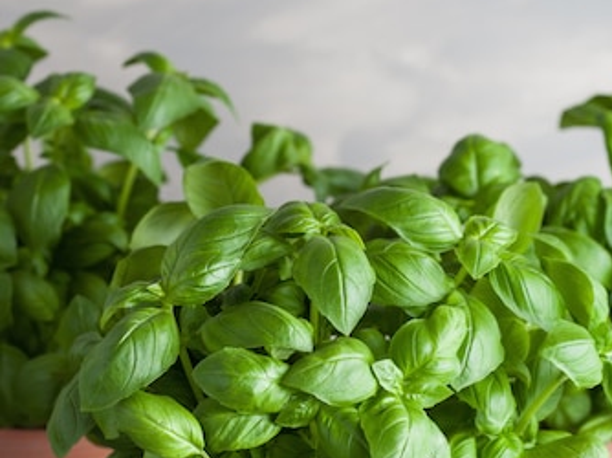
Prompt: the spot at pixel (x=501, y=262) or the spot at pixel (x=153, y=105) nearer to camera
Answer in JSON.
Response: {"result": "spot at pixel (x=501, y=262)"}

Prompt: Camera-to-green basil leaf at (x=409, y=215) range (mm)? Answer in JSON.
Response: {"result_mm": 922}

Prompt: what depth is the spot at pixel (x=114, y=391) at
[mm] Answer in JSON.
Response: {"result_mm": 886}

